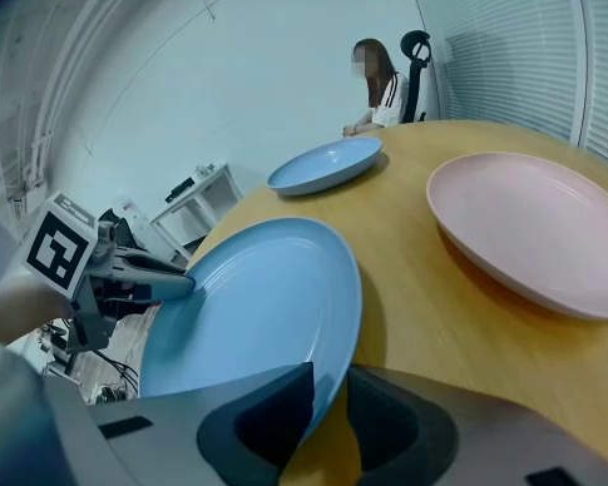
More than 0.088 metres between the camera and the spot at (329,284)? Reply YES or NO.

YES

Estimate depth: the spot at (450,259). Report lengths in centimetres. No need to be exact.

14 centimetres

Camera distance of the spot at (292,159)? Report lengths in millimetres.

481 millimetres

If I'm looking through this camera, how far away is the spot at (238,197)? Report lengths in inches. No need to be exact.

84 inches

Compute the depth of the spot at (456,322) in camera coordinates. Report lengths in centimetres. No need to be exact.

10 centimetres

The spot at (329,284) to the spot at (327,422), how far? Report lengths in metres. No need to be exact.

0.10 metres

